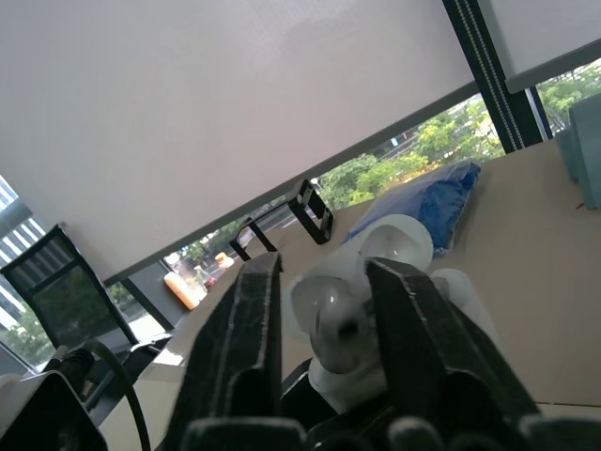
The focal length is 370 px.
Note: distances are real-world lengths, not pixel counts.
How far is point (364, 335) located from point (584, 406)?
8.06 inches

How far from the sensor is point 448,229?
15.20 inches

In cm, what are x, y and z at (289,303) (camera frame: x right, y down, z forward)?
(-0.5, 2.2, 10.5)

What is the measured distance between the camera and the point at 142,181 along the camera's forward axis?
1106 millimetres

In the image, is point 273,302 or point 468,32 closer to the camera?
point 273,302

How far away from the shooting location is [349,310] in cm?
9.7

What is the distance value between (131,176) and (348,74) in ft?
2.376

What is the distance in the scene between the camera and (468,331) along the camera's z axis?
0.223 feet

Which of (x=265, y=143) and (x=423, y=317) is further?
(x=265, y=143)

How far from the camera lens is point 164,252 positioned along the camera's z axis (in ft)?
4.017

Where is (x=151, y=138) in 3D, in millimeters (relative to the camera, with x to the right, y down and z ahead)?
(-431, -250, 1014)

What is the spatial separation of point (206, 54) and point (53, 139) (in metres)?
0.634

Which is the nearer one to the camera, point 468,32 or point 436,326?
point 436,326

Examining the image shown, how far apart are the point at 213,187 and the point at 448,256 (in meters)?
0.776

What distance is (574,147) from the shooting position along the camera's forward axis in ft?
1.169

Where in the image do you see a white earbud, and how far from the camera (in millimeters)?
(326, 315), 99 millimeters

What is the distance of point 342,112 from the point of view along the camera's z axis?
0.816 meters

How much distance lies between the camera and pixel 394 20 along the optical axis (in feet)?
2.221
